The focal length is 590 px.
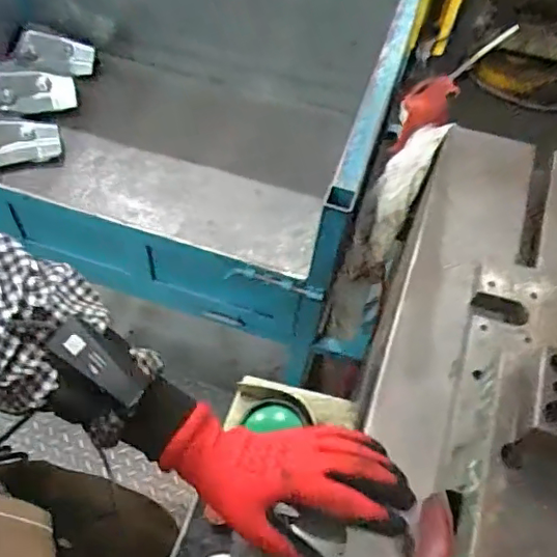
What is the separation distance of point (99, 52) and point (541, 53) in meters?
1.82

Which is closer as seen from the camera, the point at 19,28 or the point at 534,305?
the point at 534,305

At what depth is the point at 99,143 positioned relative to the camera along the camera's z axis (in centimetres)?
131.2

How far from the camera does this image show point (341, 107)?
4.868 feet

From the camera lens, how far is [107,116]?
1423 millimetres

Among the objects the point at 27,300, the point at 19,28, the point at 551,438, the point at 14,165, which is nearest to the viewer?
the point at 27,300

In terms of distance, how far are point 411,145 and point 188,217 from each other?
61.3 centimetres

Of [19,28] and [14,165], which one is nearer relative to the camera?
[14,165]

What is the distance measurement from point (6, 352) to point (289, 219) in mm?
960

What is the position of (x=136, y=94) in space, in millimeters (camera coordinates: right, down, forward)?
(-351, -447, 1455)

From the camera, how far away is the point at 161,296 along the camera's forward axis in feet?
3.82

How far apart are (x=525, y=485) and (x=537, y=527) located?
3.0 centimetres

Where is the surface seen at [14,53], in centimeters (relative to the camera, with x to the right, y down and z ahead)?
(-65.0, -54.9, 143.5)

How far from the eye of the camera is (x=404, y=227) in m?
0.91

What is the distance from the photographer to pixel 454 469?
53.9 cm

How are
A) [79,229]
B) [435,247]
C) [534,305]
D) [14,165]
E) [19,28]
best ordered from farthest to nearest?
[19,28], [14,165], [79,229], [435,247], [534,305]

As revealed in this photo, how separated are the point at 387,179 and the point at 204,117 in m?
0.69

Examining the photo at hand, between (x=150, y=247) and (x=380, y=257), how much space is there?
0.39 metres

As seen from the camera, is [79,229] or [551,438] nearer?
[551,438]

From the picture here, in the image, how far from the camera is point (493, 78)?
2.51 metres

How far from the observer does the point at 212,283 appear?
105.8 centimetres

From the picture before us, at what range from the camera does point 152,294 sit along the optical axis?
3.824 ft

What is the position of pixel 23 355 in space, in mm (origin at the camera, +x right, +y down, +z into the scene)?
(-176, 53, 390)
